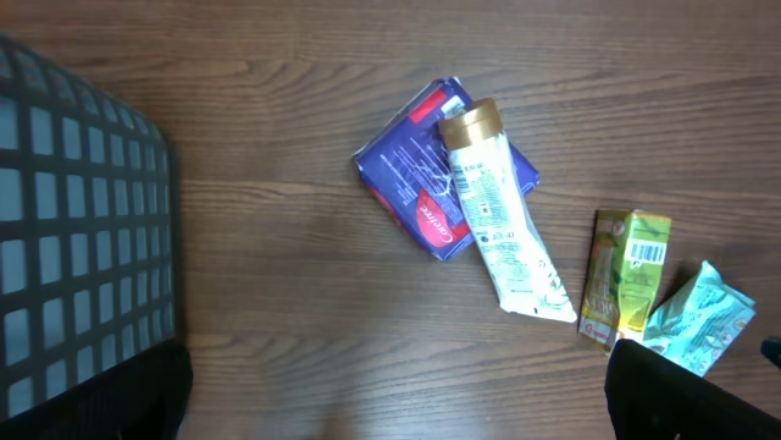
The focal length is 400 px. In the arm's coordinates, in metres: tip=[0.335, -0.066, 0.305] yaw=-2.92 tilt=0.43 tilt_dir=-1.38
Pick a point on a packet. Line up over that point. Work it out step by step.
Packet: at (701, 319)
Spot straight below the gripper: (386, 245)
Gap right in the image ≈ 0.308 m
Gap up in the image ≈ -0.066 m
Image right, in the arm's axes = (cos(yaw), sin(yaw)) = (cos(-2.92), sin(-2.92)) = (-0.976, -0.220)
Image up, in the arm's axes = (-sin(yaw), cos(yaw)) = (0.220, -0.976)
Move = gap right × image right + gap up × image up = 0.308 × (-0.976, -0.220) + (-0.066) × (0.220, -0.976) = (-0.315, -0.003) m
Target = tip + move = (0.335, -0.066) + (-0.315, -0.003) = (0.020, -0.069) m
Distance to move = √((-0.315)² + (-0.003)²) = 0.315 m
Lined up already (within 0.02 m)? 0.315 ≥ 0.02, so no
